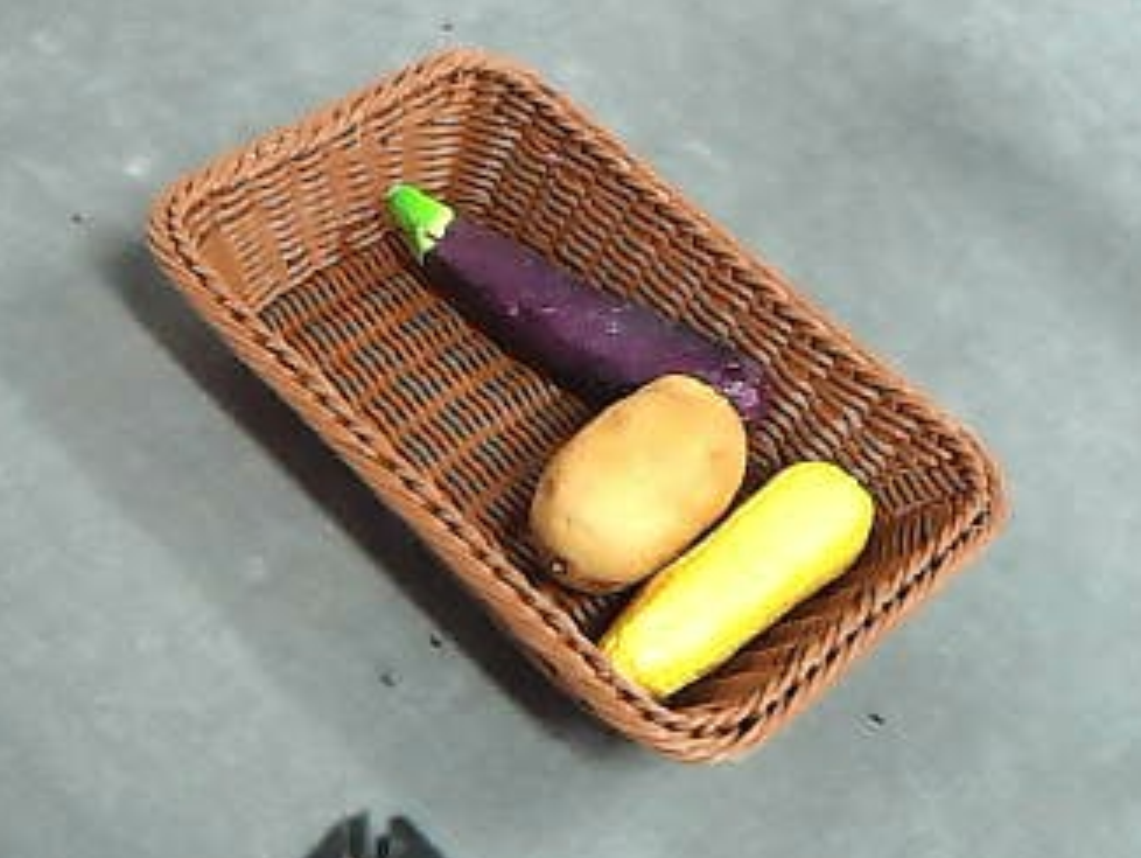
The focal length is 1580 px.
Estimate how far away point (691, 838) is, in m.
0.546
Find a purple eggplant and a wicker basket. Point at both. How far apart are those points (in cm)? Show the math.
Purple eggplant: at (568, 327), depth ≈ 61.8 cm
Wicker basket: at (281, 246), depth ≈ 63.6 cm
Gap in the image plane ≈ 11.8 cm
Depth gap = 63.6 - 61.8 = 1.8 cm
Total distance = sqrt(gap in the image plane^2 + depth gap^2) = sqrt(11.8^2 + 1.8^2) = 11.9 cm
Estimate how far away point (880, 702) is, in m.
0.593
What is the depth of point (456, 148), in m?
0.682
